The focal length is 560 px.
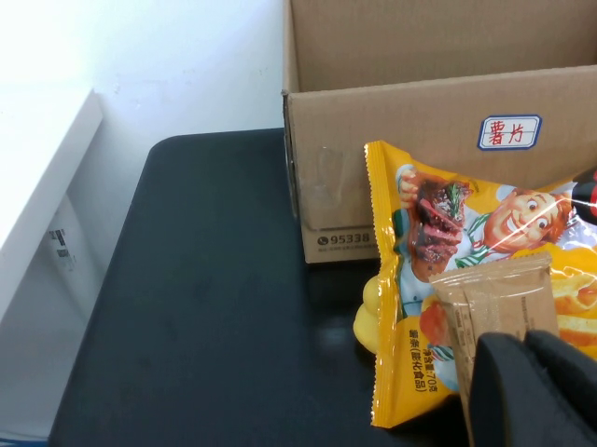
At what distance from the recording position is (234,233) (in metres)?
0.49

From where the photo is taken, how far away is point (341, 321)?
1.326 ft

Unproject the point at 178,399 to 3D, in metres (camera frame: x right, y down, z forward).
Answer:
(-0.076, 0.109, 0.367)

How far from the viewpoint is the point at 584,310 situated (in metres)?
0.30

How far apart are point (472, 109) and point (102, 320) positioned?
30.2 centimetres

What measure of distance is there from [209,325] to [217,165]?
0.703 feet

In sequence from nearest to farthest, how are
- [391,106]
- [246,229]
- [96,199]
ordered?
[391,106] → [246,229] → [96,199]

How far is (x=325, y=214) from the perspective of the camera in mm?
413

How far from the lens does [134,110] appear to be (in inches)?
23.72

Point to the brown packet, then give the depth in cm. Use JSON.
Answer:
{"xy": [494, 302], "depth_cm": 27.7}

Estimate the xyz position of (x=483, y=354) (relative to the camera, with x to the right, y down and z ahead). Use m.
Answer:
(0.035, 0.023, 0.106)

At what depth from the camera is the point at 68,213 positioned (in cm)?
57.2

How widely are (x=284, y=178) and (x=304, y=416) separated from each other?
0.26 metres

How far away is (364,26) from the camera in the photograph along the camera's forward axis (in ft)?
1.76

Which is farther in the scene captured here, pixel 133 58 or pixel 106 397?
pixel 133 58

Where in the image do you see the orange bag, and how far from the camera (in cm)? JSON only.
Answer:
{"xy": [466, 242], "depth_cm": 31.3}

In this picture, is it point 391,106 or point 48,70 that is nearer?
point 391,106

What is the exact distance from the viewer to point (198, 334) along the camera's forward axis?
40.7 cm

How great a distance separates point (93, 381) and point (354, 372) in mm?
176
